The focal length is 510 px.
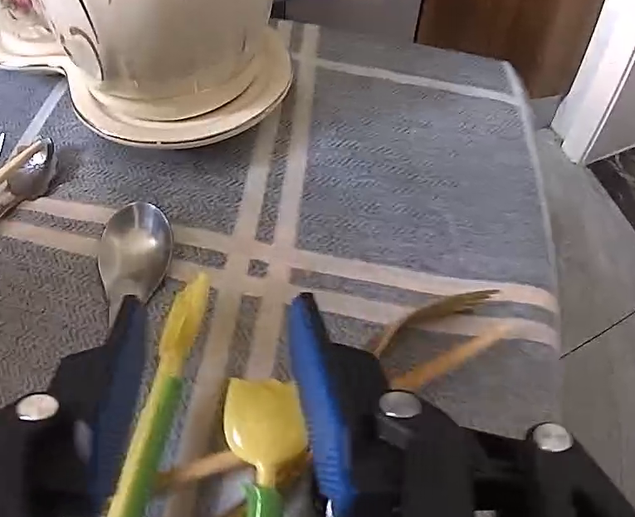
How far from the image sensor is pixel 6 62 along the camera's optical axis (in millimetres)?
201

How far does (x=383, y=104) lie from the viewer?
0.758ft

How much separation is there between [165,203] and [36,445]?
137 mm

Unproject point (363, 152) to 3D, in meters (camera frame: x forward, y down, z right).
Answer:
(0.214, -0.044, 0.020)

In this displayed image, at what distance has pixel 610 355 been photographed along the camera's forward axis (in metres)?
0.73

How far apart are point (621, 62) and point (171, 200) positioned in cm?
90.8

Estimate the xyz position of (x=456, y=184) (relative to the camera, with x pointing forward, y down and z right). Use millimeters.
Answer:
(209, -29, 59)

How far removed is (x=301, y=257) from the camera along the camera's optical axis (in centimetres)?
18.4

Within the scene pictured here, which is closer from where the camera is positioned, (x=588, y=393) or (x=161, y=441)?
(x=161, y=441)

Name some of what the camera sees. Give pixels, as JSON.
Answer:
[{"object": "green-handled utensils", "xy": [138, 440]}]

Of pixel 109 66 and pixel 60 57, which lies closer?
pixel 109 66

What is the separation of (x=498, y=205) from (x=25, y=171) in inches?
7.81

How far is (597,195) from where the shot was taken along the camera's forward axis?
36.10 inches

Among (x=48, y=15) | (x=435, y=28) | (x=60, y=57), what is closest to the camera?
(x=48, y=15)

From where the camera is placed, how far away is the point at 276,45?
21.4cm

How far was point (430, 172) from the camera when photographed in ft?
0.69

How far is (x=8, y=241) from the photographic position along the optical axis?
0.17m

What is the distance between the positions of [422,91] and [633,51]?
771mm
